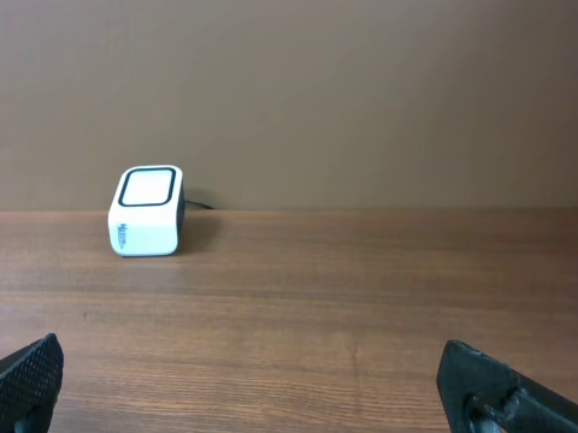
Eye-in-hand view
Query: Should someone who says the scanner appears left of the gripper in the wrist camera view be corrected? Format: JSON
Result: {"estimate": "no"}
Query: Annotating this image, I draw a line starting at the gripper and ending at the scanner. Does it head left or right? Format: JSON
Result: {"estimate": "left"}
